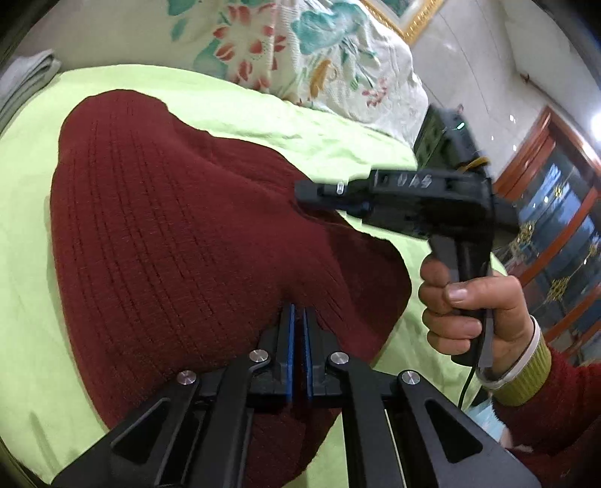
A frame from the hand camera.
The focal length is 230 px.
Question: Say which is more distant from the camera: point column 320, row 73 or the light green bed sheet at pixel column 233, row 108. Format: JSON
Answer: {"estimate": "point column 320, row 73"}

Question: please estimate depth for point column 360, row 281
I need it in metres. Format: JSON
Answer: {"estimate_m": 0.161}

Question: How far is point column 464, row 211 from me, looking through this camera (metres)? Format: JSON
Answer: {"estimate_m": 0.108}

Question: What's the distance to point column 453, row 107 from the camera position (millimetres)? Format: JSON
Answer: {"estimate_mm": 1055}

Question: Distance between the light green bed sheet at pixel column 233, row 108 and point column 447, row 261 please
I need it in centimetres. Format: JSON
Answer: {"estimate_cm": 38.2}

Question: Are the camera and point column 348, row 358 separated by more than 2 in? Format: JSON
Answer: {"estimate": true}

